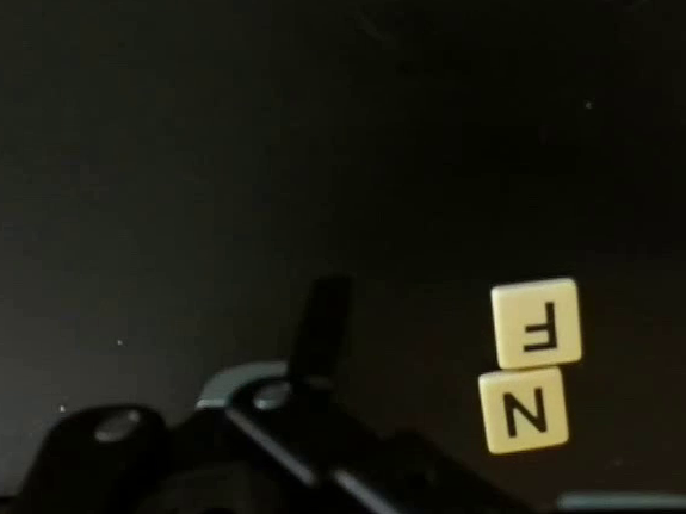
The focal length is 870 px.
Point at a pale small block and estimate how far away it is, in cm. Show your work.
Pixel: (521, 394)
Endpoints: (483, 414), (565, 404)
Size in pixels = √((565 - 483)² + (414 - 404)²) = 83 px
Actual size ≈ 1.9 cm
Depth = focal length · actual size / size in pixels = 870 · 1.9 / 83 = 19.9 cm
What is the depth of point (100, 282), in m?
0.19
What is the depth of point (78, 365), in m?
0.20
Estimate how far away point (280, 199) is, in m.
0.19
